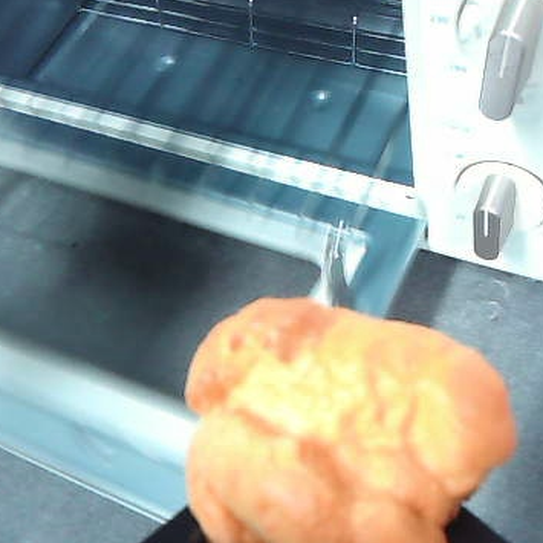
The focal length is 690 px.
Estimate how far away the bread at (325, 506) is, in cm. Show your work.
Real span ≈ 3.8 cm
Edges: (190, 506), (459, 506)
Apparent span = 459 - 190 = 269 px
Depth = focal length · real span / apparent span = 690 · 3.8 / 269 = 9.7 cm
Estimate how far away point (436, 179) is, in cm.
26.7
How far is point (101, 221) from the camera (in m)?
0.395
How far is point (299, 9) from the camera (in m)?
0.404
